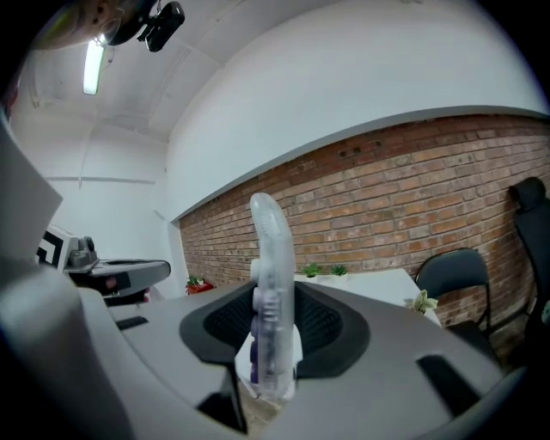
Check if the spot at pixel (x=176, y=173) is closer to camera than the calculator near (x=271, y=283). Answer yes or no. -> no
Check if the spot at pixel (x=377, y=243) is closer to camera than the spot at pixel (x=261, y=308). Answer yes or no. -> no
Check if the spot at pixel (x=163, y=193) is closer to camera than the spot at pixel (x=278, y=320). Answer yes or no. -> no
